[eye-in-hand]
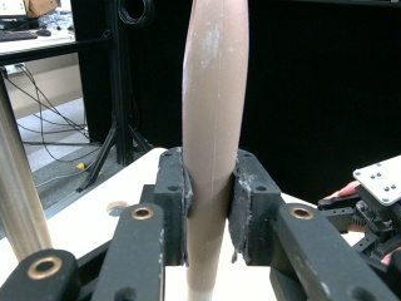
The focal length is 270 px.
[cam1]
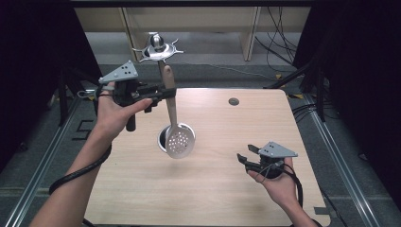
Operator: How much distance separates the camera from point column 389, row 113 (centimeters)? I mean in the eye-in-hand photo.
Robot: about 94.2cm
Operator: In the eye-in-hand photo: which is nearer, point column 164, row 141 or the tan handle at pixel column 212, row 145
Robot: the tan handle at pixel column 212, row 145
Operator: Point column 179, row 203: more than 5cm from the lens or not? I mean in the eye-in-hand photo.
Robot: yes
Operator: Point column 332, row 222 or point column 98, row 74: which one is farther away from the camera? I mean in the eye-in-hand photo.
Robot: point column 98, row 74
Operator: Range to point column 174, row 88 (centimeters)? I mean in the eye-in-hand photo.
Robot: about 129.1cm
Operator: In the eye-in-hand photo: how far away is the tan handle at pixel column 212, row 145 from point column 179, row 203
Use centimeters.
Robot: about 2.1cm
